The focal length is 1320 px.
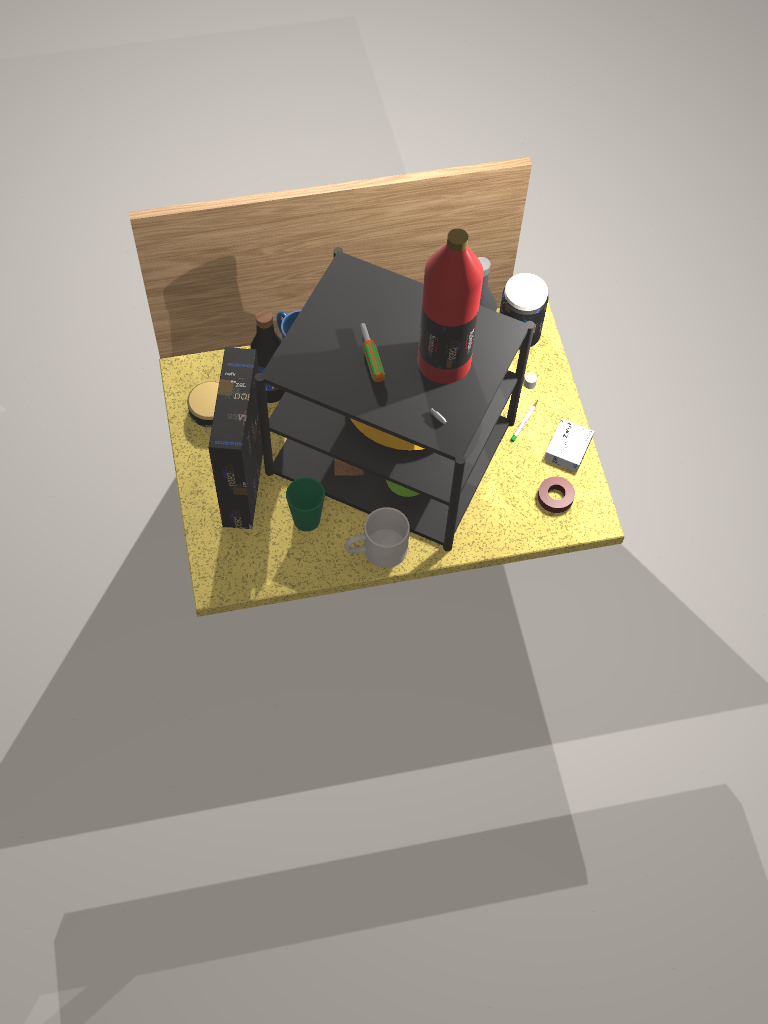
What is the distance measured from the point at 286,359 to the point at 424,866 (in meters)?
1.283

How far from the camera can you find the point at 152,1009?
2.738 m

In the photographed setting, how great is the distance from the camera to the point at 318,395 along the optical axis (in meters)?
2.130

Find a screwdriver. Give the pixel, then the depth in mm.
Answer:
[372,356], 2145 mm

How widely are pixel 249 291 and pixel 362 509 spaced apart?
660mm

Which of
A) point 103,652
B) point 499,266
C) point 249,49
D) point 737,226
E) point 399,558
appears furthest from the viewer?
point 249,49

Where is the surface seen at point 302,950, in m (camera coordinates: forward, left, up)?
(2.801, 0.173, -0.930)

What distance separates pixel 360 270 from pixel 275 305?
616mm

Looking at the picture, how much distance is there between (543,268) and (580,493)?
4.717 ft

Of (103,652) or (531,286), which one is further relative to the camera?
(103,652)

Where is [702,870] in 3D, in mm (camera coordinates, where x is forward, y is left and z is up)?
(2902, -700, -788)

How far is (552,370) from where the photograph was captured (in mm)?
2536

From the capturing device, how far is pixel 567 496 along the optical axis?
238.3 centimetres

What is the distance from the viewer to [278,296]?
2.813 m

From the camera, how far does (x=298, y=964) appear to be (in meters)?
2.788

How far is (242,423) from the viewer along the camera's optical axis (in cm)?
214.0

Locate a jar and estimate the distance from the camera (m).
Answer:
[526,301], 2.442 m

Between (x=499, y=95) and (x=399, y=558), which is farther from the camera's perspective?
(x=499, y=95)

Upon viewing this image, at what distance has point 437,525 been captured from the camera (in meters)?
2.357
